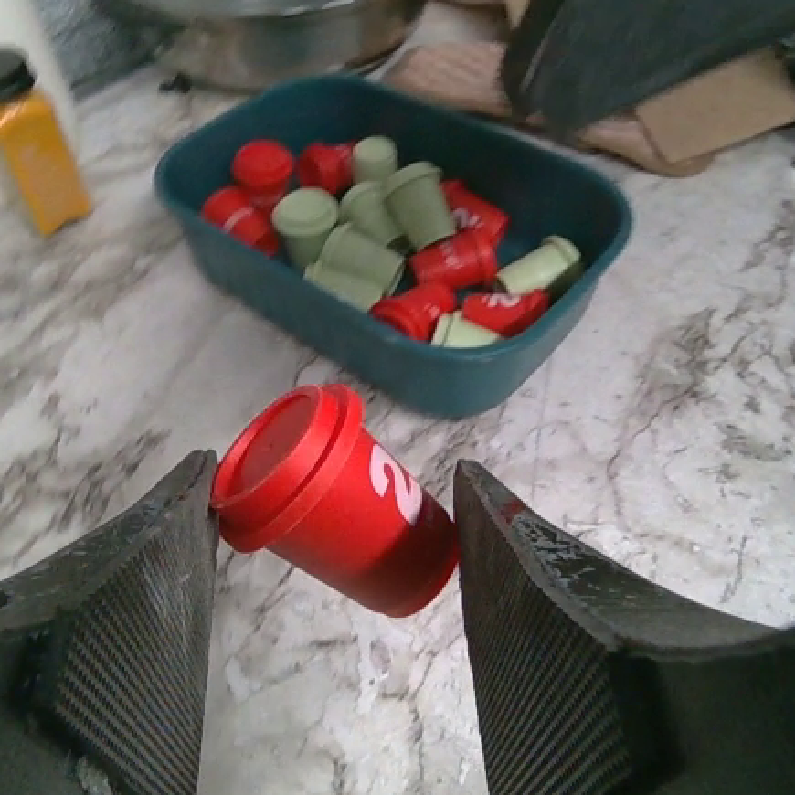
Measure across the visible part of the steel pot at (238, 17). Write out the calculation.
Real span ≈ 22.4 cm
Opposite edges: (117, 17), (419, 17)
Apparent span = 419 − 117 = 302 px
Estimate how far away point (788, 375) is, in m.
0.370
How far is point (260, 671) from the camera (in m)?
0.288
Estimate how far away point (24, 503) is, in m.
0.343
